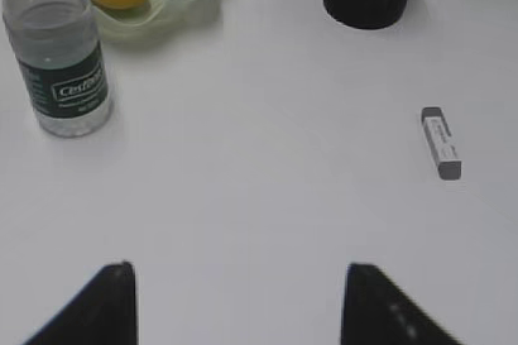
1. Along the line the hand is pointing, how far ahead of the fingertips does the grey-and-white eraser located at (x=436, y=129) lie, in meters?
0.357 m
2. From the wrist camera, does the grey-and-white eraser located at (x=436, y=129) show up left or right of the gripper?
Right
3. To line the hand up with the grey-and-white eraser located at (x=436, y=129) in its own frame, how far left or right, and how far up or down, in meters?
0.159 m to the right, then 0.092 m down
